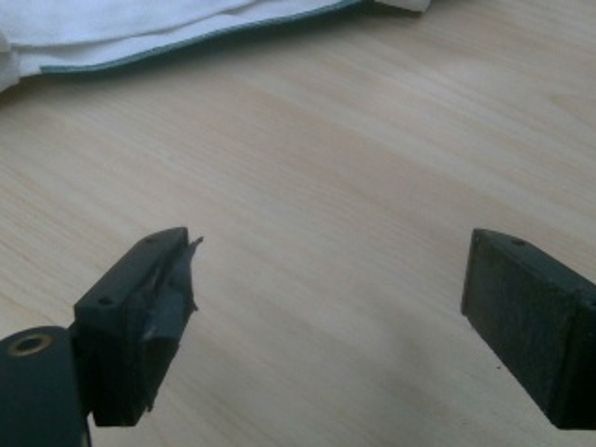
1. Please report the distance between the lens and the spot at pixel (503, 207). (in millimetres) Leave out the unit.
176
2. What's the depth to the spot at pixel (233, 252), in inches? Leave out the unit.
6.5
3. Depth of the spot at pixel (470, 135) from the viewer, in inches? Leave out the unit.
7.7
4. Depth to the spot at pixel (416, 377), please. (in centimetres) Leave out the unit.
14.3
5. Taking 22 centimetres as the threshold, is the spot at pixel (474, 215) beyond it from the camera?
No
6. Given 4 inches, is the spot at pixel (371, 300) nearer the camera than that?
No
